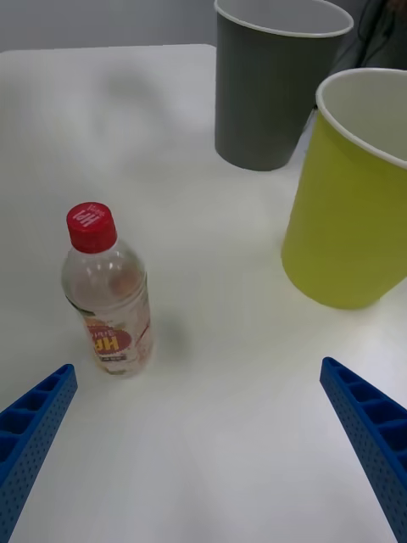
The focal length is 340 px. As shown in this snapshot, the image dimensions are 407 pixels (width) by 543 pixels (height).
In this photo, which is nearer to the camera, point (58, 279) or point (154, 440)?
point (154, 440)

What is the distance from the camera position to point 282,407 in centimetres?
36.4

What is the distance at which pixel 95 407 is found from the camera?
34.6 centimetres

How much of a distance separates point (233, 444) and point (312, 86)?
50.6 centimetres

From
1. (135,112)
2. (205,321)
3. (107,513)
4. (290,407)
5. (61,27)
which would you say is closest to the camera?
(107,513)

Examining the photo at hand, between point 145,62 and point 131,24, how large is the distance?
1.005 m

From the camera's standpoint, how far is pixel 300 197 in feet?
1.294

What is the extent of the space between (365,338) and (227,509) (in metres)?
0.258

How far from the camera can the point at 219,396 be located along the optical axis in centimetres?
36.6

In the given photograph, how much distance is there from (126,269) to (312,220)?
0.745 ft

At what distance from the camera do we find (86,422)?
335mm

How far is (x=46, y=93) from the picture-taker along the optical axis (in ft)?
2.441

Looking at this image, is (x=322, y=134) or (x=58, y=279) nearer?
(x=322, y=134)

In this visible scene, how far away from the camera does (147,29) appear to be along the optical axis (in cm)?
166.9

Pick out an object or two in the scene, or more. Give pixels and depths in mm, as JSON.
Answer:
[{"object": "label", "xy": [110, 341], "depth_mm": 306}, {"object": "plastic bottle", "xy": [108, 293], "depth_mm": 248}]

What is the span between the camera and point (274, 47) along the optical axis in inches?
17.52

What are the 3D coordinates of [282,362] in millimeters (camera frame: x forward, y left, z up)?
(396, -99, -105)

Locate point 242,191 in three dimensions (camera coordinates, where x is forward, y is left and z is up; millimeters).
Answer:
(588, -76, 146)
